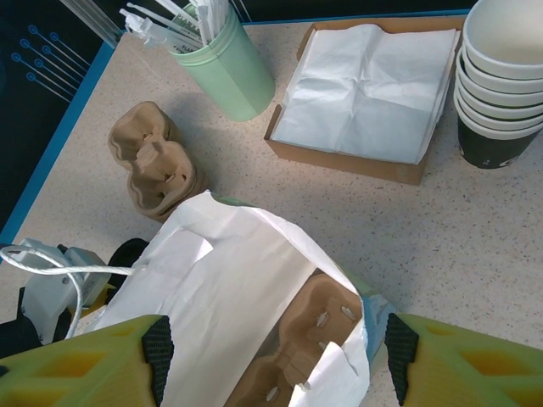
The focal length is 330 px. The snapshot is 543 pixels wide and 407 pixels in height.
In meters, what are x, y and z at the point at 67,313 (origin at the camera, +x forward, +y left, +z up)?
(0.294, 0.184, -0.095)

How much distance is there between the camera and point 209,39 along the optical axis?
42.2 cm

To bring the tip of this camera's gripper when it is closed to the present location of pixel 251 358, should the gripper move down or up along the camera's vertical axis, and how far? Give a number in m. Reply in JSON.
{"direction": "down", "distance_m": 0.136}

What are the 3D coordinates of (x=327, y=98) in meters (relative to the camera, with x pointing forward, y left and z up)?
(0.457, -0.075, 0.149)

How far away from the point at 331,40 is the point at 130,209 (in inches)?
17.35

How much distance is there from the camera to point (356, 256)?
415 mm

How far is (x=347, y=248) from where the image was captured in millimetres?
423

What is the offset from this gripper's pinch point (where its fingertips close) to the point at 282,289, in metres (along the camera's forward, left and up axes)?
(0.263, -0.010, -0.054)

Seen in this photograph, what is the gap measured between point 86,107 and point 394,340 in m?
0.875

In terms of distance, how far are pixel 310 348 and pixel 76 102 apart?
2.626 feet

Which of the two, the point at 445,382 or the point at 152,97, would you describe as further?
the point at 152,97

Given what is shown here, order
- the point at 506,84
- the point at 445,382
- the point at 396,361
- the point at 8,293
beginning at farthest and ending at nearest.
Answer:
the point at 8,293
the point at 506,84
the point at 396,361
the point at 445,382

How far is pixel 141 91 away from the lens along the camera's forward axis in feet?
2.324

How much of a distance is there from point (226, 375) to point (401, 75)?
41.6cm

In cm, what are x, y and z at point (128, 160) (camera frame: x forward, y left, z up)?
(52.3, 22.8, 7.3)

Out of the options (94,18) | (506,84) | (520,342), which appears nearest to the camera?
(506,84)

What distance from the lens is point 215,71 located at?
45.9 cm

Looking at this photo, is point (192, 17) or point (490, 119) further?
point (192, 17)

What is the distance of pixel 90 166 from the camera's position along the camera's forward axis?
2.261 feet

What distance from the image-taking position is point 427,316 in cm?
36.3

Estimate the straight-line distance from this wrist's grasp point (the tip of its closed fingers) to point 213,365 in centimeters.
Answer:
26.2

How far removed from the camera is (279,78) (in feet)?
1.853

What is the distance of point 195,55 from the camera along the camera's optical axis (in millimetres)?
433

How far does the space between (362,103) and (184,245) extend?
1.043ft

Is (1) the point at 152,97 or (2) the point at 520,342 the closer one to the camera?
(2) the point at 520,342

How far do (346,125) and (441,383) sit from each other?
39.5 cm

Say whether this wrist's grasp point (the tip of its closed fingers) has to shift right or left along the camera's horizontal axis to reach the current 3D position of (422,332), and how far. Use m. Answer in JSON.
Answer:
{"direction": "right", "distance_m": 0.033}
